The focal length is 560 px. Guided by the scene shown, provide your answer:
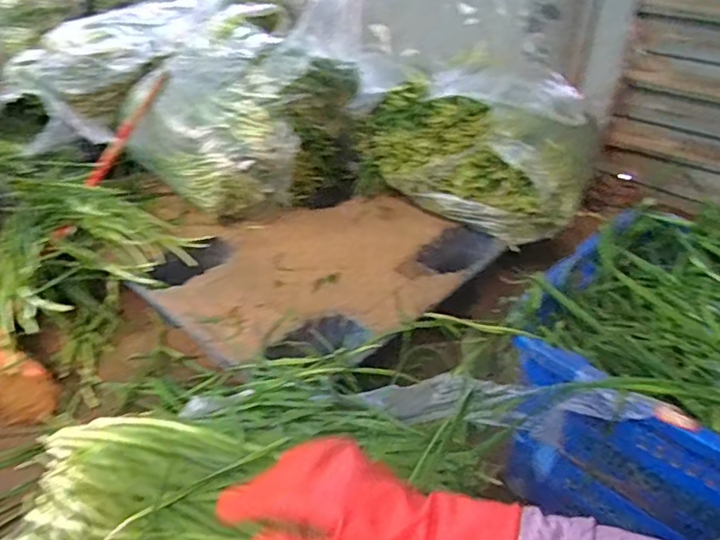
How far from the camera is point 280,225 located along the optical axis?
1317 mm

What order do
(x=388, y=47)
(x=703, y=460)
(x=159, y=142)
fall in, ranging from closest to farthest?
(x=703, y=460)
(x=159, y=142)
(x=388, y=47)

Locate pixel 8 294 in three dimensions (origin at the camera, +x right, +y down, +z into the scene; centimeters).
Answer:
(-67.1, 4.6, 107.0)

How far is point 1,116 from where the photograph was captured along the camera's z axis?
146.8cm

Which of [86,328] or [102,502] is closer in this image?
[102,502]

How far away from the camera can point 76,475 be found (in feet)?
2.426

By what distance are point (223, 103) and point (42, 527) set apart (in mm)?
910

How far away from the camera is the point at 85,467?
739 millimetres

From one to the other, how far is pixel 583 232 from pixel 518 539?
98.0 centimetres

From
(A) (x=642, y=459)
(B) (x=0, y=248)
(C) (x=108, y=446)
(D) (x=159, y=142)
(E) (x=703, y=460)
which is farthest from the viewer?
(D) (x=159, y=142)

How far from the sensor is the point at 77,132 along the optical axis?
1373 mm

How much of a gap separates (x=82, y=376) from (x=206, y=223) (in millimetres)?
424

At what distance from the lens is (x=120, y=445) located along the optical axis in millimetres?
748

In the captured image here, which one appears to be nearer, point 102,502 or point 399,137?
point 102,502

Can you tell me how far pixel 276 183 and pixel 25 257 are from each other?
20.79 inches

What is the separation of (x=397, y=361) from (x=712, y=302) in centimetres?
48.5

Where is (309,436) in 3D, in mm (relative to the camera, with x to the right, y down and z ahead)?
(-70, 228, 782)

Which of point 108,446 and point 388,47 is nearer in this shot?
point 108,446

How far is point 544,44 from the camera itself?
1389mm

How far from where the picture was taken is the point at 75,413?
1.035 m

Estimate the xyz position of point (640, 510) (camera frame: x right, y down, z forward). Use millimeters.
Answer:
(353, 302, 726)

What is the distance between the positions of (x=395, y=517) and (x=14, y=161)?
1306 mm

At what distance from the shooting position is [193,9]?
1.583m
